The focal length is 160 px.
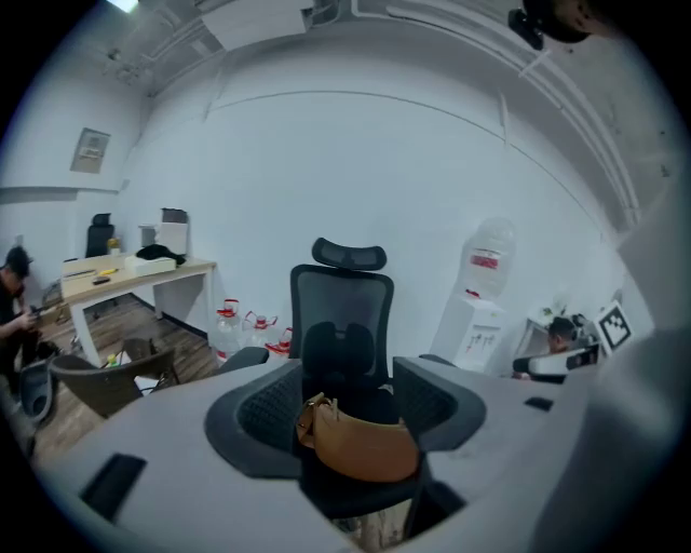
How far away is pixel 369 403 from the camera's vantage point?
1.934 feet

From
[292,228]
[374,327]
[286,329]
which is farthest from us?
[292,228]

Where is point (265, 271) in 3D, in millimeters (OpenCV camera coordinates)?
(-551, -30, 1025)

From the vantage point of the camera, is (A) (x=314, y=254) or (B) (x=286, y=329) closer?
(A) (x=314, y=254)

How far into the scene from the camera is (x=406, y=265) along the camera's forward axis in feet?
3.211

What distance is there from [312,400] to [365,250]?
66.9cm

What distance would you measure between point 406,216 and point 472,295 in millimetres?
623

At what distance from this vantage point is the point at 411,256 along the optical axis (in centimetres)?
96.6

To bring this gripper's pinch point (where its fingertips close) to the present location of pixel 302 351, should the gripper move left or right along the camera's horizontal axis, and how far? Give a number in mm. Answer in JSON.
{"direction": "left", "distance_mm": 197}

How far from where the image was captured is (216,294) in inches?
42.13

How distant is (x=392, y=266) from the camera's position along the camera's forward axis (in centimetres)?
98.5

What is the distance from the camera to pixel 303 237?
0.975 meters

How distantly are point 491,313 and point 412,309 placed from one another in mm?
485

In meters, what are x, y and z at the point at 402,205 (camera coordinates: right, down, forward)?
(0.332, -0.425, 0.910)

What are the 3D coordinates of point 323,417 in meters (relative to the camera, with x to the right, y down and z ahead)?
(-0.054, 0.319, 0.296)

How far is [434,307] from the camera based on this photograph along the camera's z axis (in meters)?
1.026

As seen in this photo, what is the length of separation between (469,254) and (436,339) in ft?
2.081

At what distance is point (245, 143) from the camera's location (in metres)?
0.880

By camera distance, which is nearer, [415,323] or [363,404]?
[363,404]

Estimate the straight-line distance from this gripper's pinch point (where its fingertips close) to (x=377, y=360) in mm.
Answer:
697

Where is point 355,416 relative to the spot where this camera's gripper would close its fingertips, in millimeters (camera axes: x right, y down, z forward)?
(26, 500, 414)

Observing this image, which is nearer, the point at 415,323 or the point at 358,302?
the point at 358,302

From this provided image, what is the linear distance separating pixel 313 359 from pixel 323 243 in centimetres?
52.7

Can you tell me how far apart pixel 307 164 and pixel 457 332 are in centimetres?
139.8

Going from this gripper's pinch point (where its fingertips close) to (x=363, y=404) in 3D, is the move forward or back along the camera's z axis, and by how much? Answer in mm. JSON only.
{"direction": "forward", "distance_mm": 475}

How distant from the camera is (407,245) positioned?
955mm

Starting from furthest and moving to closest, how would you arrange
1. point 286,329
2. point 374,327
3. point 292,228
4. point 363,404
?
point 292,228
point 286,329
point 374,327
point 363,404
